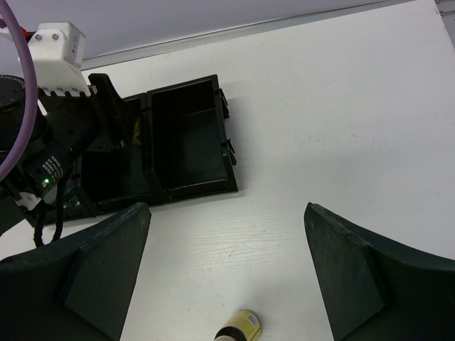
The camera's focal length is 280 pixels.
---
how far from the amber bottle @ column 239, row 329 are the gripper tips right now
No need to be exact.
Approximately 21 centimeters.
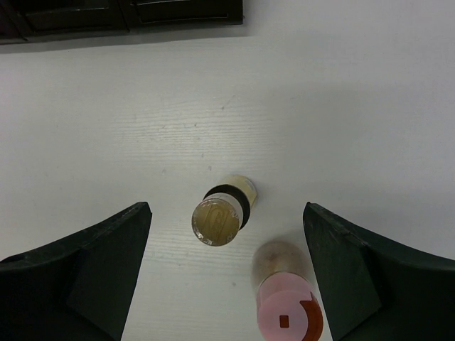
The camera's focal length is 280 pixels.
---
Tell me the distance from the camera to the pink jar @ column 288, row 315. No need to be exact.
Approximately 20 centimeters.
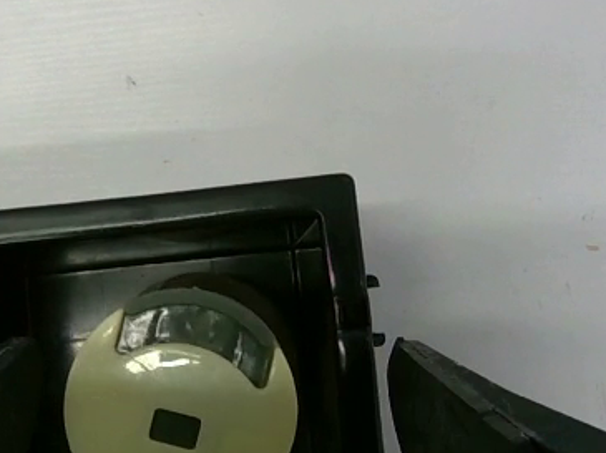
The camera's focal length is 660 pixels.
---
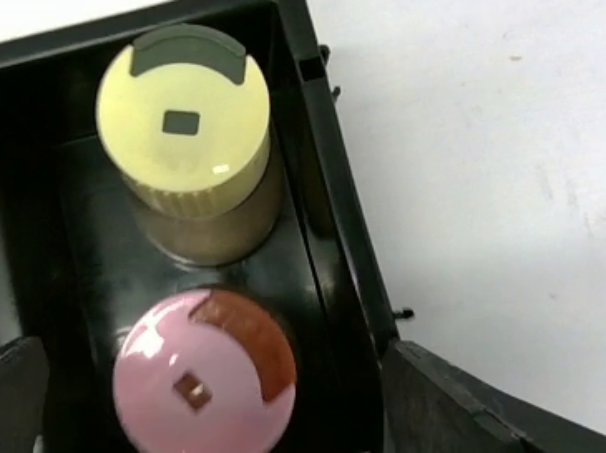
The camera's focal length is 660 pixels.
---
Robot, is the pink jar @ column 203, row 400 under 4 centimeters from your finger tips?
Yes.
